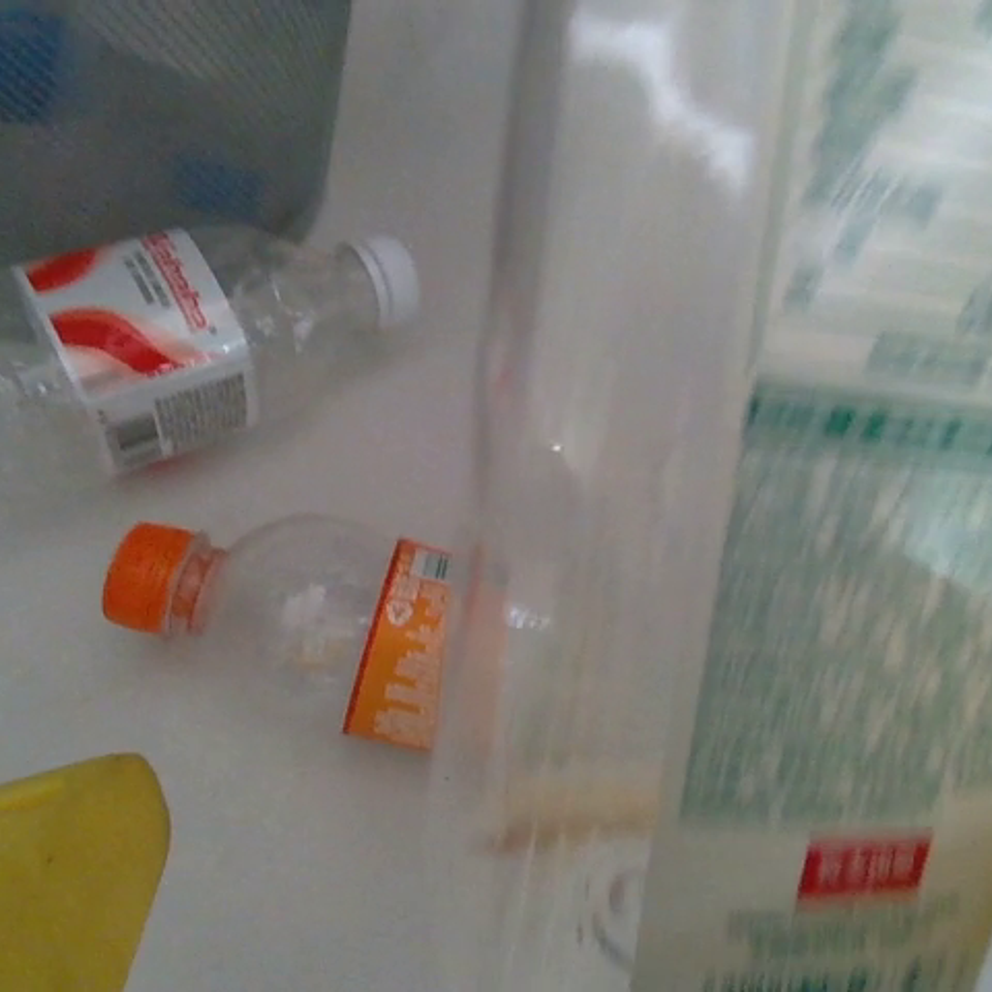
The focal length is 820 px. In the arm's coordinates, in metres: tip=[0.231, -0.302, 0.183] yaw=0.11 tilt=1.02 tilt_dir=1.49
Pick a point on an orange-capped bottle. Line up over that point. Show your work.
Orange-capped bottle: pixel (290, 621)
Spot straight below the gripper: (397, 909)
Error right in the image ~ -0.040 m
Error up in the image ~ 0.066 m
Image right, in the arm's axes = (cos(yaw), sin(yaw)) = (cos(0.11), sin(0.11)) = (0.994, 0.110)
Image up, in the arm's axes = (-sin(yaw), cos(yaw)) = (-0.110, 0.994)
Move = error right * image right + error up * image up = -0.040 * (0.994, 0.110) + 0.066 * (-0.110, 0.994) = (-0.047, 0.061) m
Goal = tip + move = (0.231, -0.302) + (-0.047, 0.061) = (0.184, -0.241) m
Distance to move = sqrt((-0.047)**2 + 0.061**2) = 0.077 m
Lined up before the move (within 0.02 m)? 0.077 >= 0.02, so no
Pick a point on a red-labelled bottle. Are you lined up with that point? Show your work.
Red-labelled bottle: pixel (125, 362)
Spot straight below the gripper: (397, 909)
Error right in the image ~ -0.097 m
Error up in the image ~ 0.133 m
Image right, in the arm's axes = (cos(yaw), sin(yaw)) = (cos(0.11), sin(0.11)) = (0.994, 0.110)
Image up, in the arm's axes = (-sin(yaw), cos(yaw)) = (-0.110, 0.994)
Move = error right * image right + error up * image up = -0.097 * (0.994, 0.110) + 0.133 * (-0.110, 0.994) = (-0.111, 0.122) m
Goal = tip + move = (0.231, -0.302) + (-0.111, 0.122) = (0.120, -0.180) m
Distance to move = sqrt((-0.111)**2 + 0.122**2) = 0.165 m
Lined up (within 0.02 m)? 0.165 >= 0.02, so no
